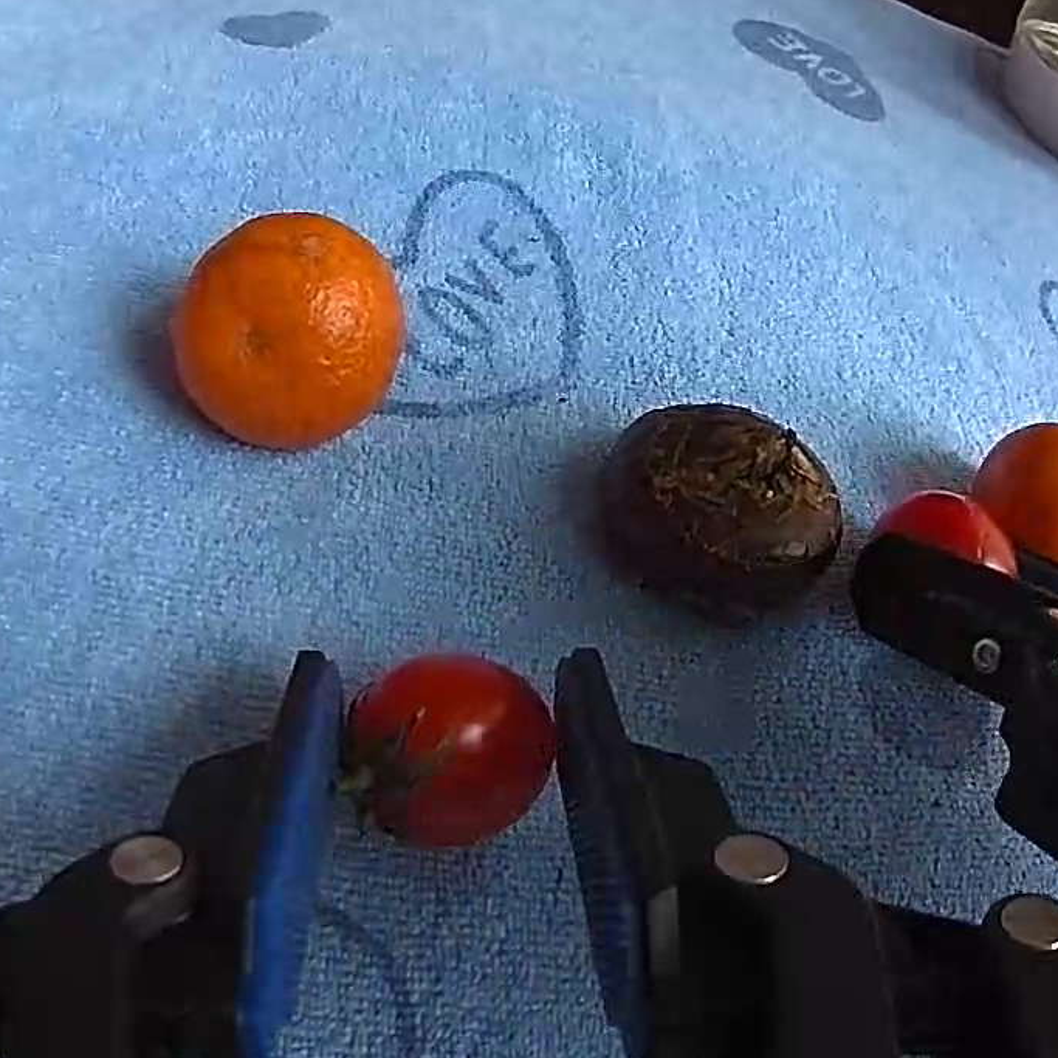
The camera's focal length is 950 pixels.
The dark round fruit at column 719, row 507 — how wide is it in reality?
4.2 cm
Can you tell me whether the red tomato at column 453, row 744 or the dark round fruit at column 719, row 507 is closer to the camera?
The red tomato
